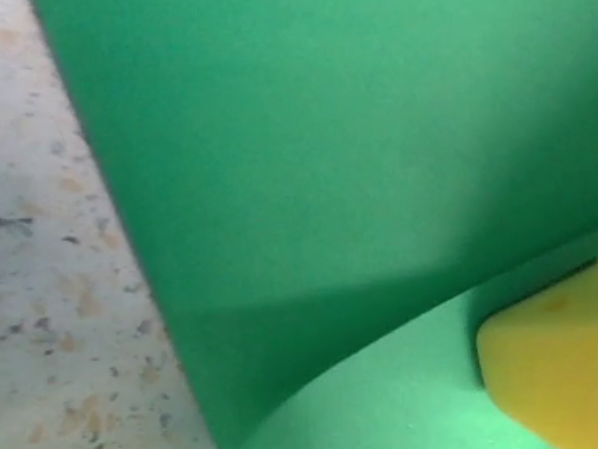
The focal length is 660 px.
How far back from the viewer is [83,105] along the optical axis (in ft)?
0.348

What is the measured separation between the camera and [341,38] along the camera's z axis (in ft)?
0.380

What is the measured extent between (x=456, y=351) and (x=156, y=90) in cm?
7.0

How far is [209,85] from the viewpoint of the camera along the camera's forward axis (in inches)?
4.36

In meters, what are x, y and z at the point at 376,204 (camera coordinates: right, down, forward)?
(0.014, -0.003, 0.118)

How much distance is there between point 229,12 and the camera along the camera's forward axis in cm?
11.1

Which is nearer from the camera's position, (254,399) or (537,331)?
(537,331)

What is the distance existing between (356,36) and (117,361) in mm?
69

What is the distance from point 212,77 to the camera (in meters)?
0.111

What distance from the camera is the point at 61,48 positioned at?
0.343 feet

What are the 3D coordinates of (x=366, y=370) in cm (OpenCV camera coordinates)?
(1.2, 2.7, 12.0)

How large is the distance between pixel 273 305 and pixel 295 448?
0.027m

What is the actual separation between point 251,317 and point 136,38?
0.050m

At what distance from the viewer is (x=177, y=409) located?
0.114 meters

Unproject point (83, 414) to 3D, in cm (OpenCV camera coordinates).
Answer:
(-3.6, 3.1, 10.6)

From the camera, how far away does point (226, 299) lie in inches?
4.52

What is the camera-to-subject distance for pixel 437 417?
0.397ft

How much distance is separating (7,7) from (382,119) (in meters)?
0.063

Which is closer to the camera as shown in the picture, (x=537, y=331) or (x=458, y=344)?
(x=537, y=331)

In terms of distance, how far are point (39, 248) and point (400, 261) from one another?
62mm
